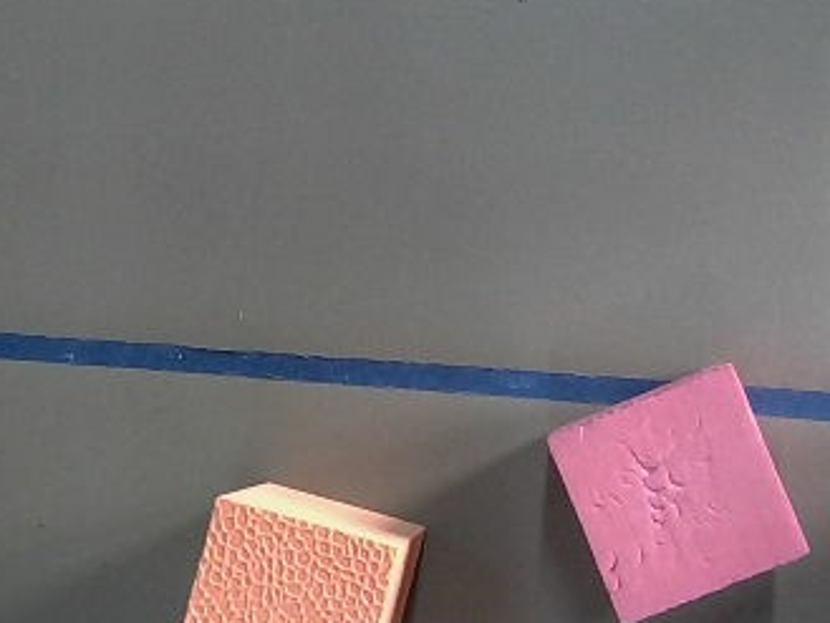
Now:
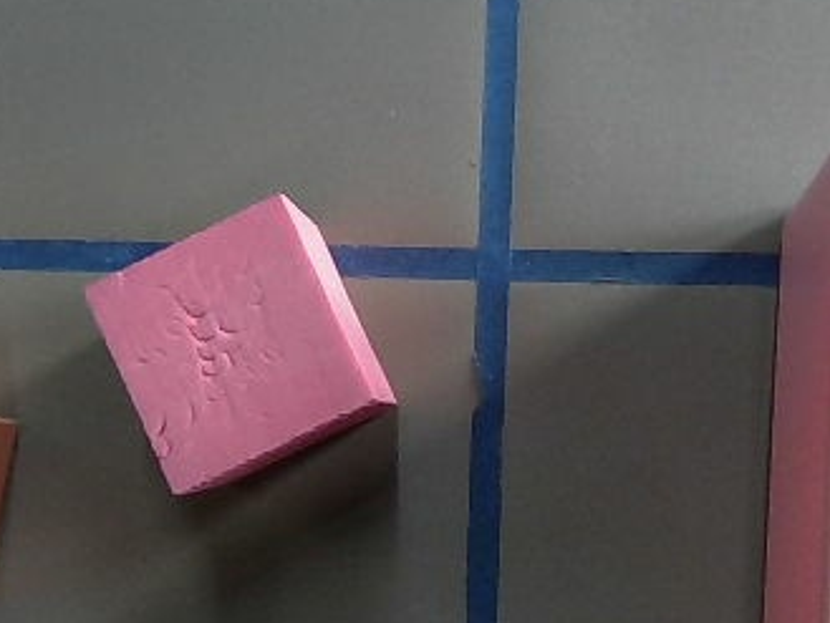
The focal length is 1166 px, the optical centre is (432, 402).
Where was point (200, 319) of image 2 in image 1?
[652, 471]
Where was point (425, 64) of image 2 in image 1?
[817, 223]
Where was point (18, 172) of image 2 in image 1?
[434, 303]
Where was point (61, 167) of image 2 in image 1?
[474, 301]
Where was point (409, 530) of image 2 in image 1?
out of view
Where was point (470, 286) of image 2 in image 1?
out of view
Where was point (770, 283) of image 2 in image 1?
out of view
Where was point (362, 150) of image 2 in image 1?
[753, 299]
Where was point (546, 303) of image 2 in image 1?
out of view
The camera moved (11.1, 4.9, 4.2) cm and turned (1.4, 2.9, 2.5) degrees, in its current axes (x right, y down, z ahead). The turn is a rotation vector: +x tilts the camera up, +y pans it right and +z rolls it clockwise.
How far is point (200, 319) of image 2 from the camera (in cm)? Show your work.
Same point in image 1: (652, 471)
Lens distortion: small
Corrected for the turn = (652, 471) rotated by (-1.4, -2.9, -2.5) degrees = (595, 491)
Parallax in x = 595 - 200 = 395 px
Pixels from centre = 595 - 432 = 163 px
Depth = (focal length * move right - pixels from centre * move ahead) / parallax = (1166 * 11.1 - 163 * 4.2) / 395 = (12942.6 - 684.6) / 395 = 12258 / 395 = 31.0 cm
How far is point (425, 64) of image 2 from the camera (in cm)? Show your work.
Same point in image 1: (817, 223)
Lens distortion: small
Corrected for the turn = (817, 223) rotated by (-1.4, -2.9, -2.5) degrees = (744, 239)
Parallax in x = 744 - 425 = 319 px
Pixels from centre = 744 - 432 = 312 px
Depth = (focal length * move right - pixels from centre * move ahead) / parallax = (1166 * 11.1 - 312 * 4.2) / 319 = (12942.6 - 1310.4) / 319 = 11632.2 / 319 = 36.5 cm
